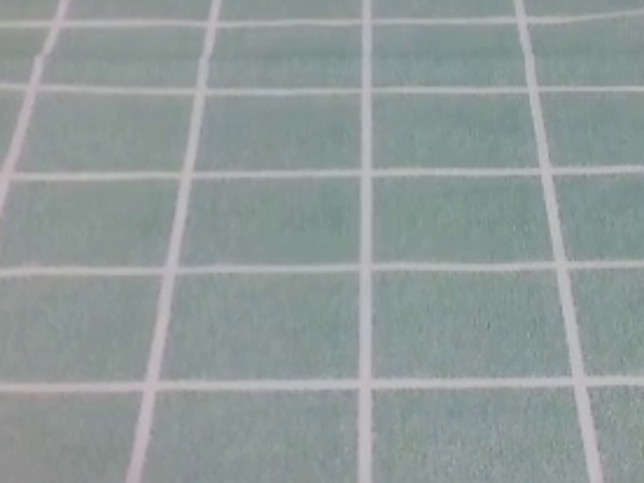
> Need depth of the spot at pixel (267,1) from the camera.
16.2 in or so.
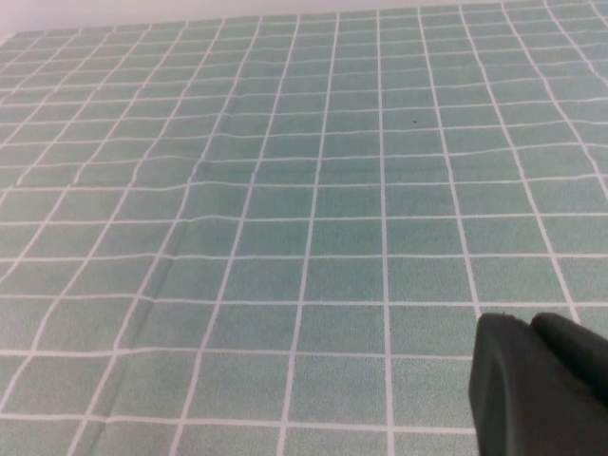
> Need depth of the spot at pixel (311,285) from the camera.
12.2 in or so.
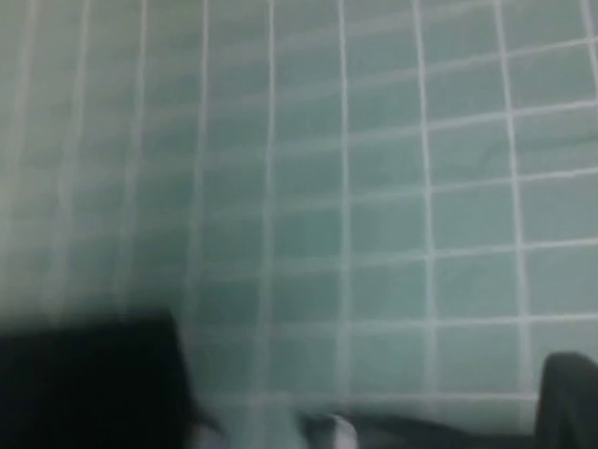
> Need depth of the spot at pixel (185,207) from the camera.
19.9 in or so.
